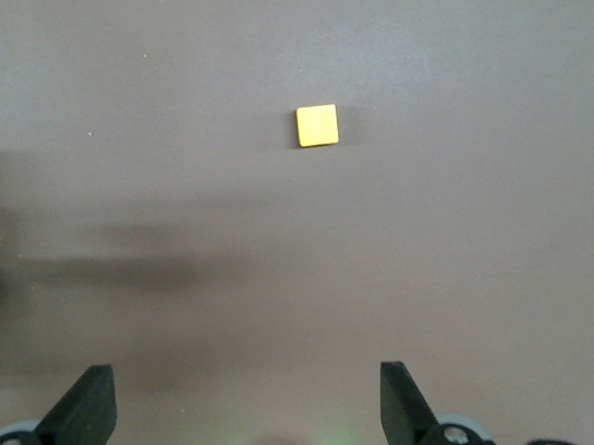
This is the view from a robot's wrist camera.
Query: Quick one: depth of the point at (336, 307) (m)? Roughly is fine.
Result: Roughly 0.70 meters from the viewpoint.
Query: Quick one: depth of the point at (421, 173) (m)? Roughly is fine.
Result: Roughly 0.65 meters from the viewpoint.
Query: Quick one: depth of the point at (402, 231) (m)? Roughly is fine.
Result: Roughly 0.67 meters from the viewpoint.
Query: Quick one: depth of the point at (193, 237) (m)? Roughly is fine.
Result: Roughly 0.67 meters from the viewpoint.
Query: Quick one: depth of the point at (323, 195) (m)? Roughly is fine.
Result: Roughly 0.66 meters from the viewpoint.
Query: Quick one: depth of the point at (212, 227) (m)? Roughly is fine.
Result: Roughly 0.66 meters from the viewpoint.
Query: How far does the camera sit from the point at (468, 20) (m)? Roughly is fine.
Result: The camera is 0.61 meters from the point at (468, 20).
Query: Could you work out the distance between the point at (336, 307) and the point at (212, 227) (m)? Roughly is fine.
Result: My estimate is 0.22 meters.
